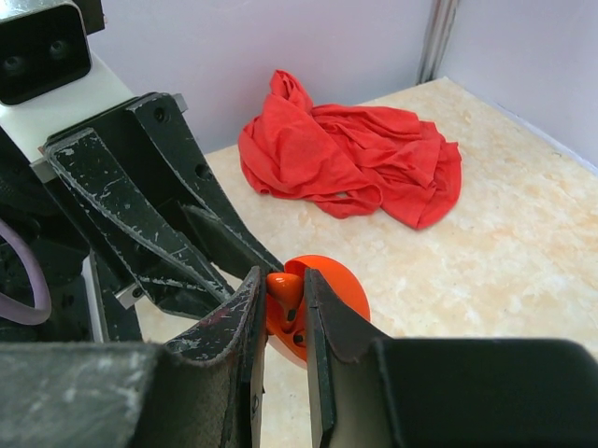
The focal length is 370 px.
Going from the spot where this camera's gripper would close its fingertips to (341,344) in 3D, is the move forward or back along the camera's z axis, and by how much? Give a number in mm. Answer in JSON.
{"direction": "back", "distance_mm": 75}

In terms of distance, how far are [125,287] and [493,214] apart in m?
0.505

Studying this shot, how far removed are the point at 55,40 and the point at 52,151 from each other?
0.045 m

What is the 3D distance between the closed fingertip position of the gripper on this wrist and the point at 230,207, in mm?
51

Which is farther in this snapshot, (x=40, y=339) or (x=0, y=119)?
(x=40, y=339)

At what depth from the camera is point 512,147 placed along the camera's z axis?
24.58 inches

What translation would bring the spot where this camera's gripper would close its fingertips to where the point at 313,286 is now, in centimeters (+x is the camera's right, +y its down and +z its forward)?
(0.8, -0.1, -2.9)

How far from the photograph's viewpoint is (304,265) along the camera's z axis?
153mm

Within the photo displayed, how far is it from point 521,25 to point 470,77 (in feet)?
0.451

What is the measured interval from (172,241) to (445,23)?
2.537ft

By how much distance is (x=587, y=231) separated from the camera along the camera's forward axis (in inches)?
19.87

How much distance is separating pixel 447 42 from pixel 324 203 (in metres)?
0.487

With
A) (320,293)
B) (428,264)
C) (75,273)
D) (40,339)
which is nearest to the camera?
(320,293)

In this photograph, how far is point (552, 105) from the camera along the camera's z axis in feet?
1.996

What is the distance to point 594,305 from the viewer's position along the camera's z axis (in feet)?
1.426

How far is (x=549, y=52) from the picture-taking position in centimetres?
57.9

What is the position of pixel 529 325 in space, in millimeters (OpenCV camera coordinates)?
(268, 114, 421)

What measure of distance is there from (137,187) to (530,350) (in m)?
0.182

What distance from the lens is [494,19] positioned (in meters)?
0.641

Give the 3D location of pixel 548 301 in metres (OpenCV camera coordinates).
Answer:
(0.302, 0.091, 0.439)

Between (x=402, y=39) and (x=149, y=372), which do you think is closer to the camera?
(x=149, y=372)

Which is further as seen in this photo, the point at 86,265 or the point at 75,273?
the point at 86,265

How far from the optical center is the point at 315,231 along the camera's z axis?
52.0 centimetres

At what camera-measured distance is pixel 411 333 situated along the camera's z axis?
41.9 cm

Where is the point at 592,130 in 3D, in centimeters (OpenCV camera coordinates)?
(46.0, -15.2, 56.6)

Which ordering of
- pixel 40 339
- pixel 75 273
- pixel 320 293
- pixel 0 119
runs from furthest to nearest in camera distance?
pixel 40 339, pixel 75 273, pixel 0 119, pixel 320 293

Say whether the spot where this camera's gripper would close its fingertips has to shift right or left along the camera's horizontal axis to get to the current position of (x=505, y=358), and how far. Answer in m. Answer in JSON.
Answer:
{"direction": "right", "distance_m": 0.022}
